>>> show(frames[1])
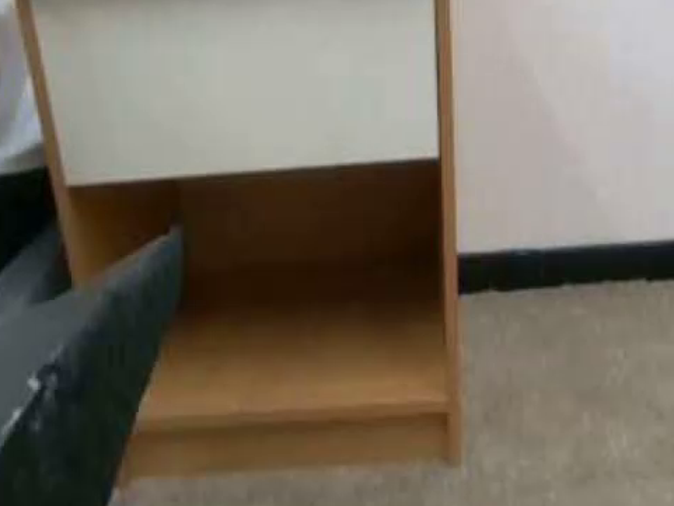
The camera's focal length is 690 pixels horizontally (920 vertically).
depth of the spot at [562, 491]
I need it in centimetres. 71.7 cm or so.
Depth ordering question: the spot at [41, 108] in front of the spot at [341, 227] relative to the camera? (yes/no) Yes.
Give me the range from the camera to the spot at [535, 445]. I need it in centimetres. Maybe 77.7 cm.
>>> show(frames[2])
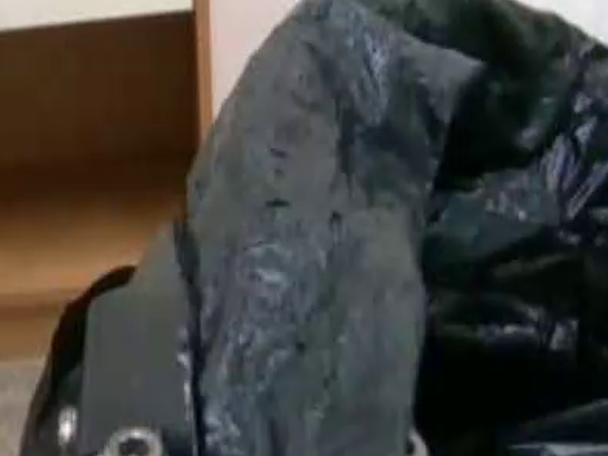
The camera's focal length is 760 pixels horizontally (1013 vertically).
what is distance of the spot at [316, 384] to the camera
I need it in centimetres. I'd estimate 10.2 cm.
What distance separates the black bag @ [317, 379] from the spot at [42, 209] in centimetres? Roughly 87.4 cm.
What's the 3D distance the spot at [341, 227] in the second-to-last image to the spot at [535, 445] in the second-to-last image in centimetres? 39.4 cm or so.
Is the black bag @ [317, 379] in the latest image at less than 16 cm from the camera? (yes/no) Yes.
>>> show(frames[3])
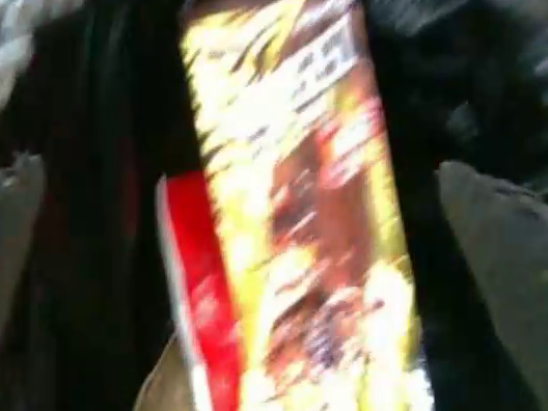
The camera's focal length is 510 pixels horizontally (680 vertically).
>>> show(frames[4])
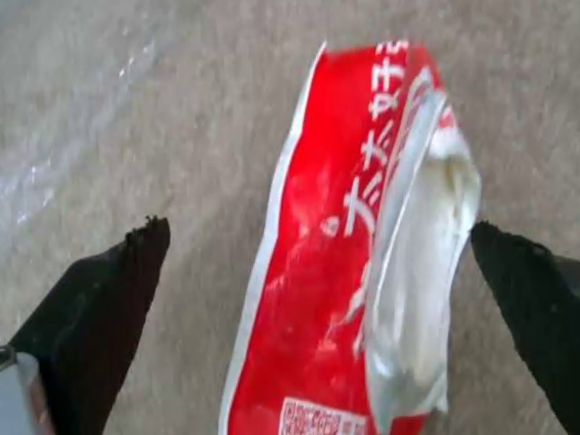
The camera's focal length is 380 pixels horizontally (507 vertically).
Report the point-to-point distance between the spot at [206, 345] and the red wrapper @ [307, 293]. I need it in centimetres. approx 6.1 cm
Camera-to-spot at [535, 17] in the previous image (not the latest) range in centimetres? The spot at [535, 17] in the previous image (not the latest) sits about 19.2 cm away.
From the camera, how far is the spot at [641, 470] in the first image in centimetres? It's roughly 72.2 cm from the lens.
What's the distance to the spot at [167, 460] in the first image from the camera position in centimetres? 81.6 cm from the camera.
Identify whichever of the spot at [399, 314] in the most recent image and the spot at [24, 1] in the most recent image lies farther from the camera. It would be the spot at [24, 1] in the most recent image.
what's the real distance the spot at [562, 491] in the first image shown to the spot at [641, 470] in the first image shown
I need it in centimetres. It comes to 9.2 cm.
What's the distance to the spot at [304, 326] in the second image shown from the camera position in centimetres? Approximately 10.6 cm.
